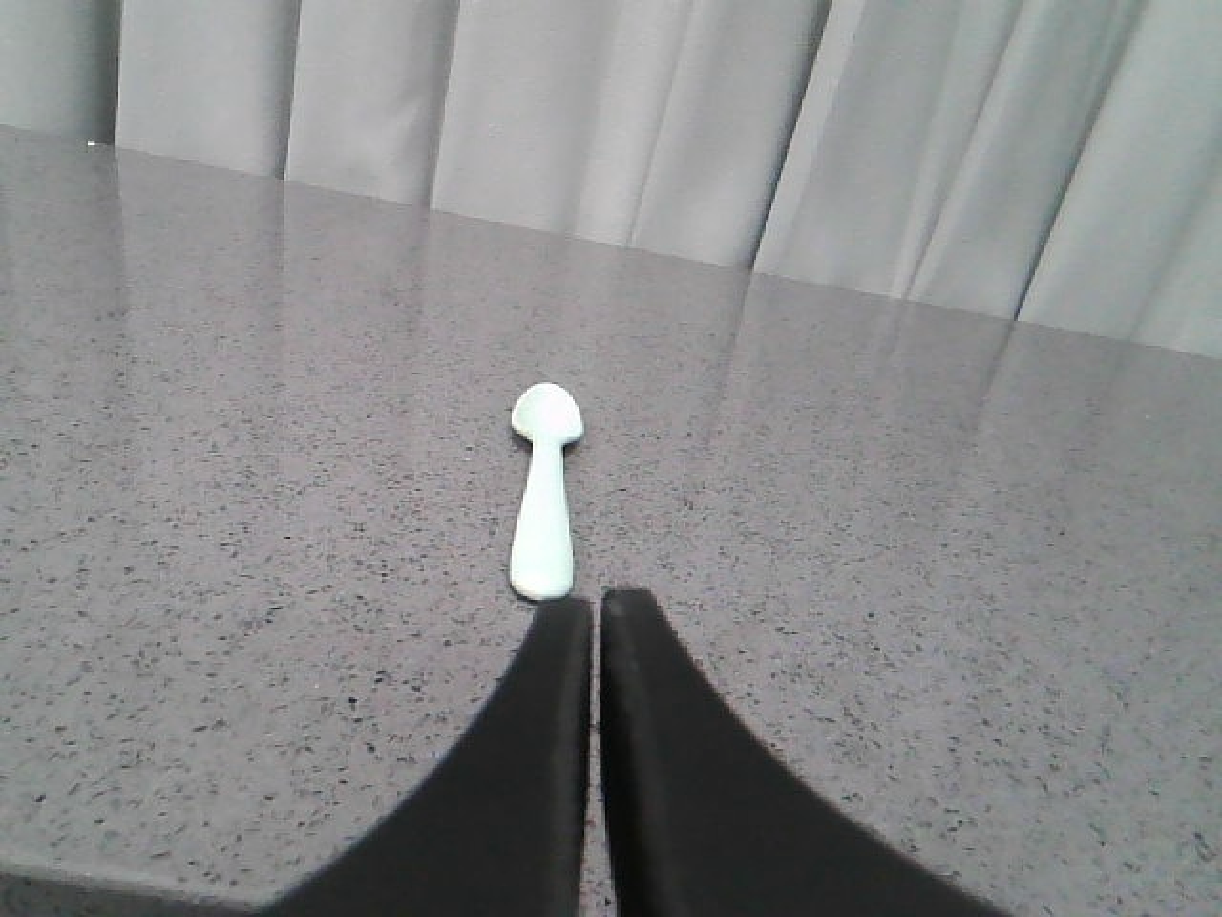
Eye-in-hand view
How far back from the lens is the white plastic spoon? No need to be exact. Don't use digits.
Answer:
Forty-two centimetres.
